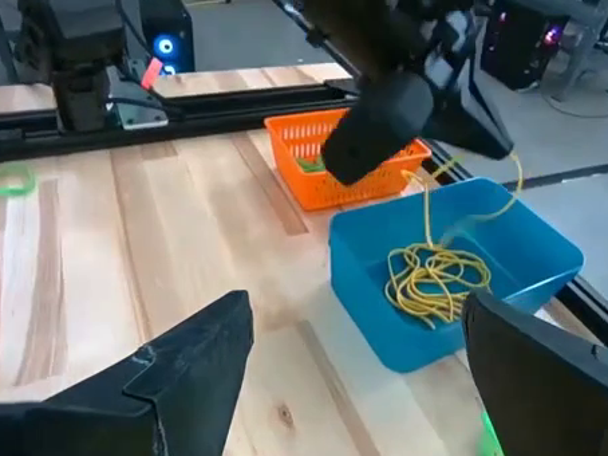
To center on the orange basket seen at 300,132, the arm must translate left.
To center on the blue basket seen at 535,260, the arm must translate right.
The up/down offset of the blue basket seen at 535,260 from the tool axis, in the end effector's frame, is 102 millimeters down.
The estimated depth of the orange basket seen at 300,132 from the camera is 500 millimeters.
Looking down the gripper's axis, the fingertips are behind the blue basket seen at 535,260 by 263 millimeters.
